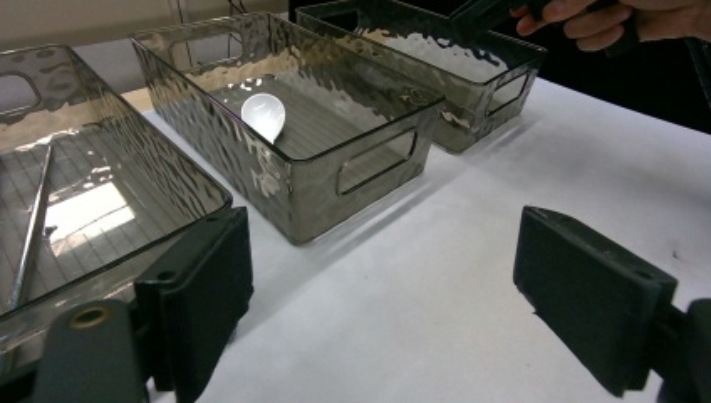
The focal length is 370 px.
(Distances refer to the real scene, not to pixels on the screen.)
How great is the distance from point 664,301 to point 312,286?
0.199 metres

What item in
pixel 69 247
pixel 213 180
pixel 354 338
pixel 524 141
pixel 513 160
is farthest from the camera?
pixel 524 141

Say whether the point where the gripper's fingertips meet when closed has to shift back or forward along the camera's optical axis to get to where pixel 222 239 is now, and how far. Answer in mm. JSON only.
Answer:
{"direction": "back", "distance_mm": 42}

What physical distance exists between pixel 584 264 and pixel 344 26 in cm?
51.5

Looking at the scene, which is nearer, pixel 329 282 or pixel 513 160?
pixel 329 282

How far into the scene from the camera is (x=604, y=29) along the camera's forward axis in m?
0.291

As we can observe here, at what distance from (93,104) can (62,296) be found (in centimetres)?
26.5

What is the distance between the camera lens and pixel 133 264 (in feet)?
0.510

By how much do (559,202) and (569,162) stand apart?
0.250 feet

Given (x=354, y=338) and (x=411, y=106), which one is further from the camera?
(x=411, y=106)

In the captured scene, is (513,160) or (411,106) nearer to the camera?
(411,106)

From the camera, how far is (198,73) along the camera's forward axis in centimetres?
40.5

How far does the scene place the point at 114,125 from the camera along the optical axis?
0.997 ft

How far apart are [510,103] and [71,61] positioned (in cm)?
42.1

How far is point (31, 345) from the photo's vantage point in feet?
0.459

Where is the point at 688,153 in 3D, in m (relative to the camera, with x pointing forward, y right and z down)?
(0.407, 0.375, -0.054)

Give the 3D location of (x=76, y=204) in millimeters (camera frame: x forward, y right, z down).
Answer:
(273, -211, 2)

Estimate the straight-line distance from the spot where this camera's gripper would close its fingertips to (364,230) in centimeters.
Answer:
16.9

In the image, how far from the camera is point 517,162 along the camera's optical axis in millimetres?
370

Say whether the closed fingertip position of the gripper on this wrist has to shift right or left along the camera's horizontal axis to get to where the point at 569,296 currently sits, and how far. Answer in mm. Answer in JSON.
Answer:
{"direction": "right", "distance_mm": 38}

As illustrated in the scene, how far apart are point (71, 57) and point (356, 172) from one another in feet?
0.857

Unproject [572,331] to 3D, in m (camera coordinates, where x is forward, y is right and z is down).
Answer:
(0.080, 0.048, 0.029)

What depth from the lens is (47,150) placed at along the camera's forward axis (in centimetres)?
31.6

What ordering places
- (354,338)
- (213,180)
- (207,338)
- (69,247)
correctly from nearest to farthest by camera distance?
(207,338) < (213,180) < (354,338) < (69,247)

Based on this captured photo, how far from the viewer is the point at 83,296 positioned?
0.146 metres

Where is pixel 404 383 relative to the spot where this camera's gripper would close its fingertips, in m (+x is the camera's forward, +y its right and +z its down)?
(0.085, 0.018, 0.092)

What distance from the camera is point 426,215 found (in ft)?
0.986
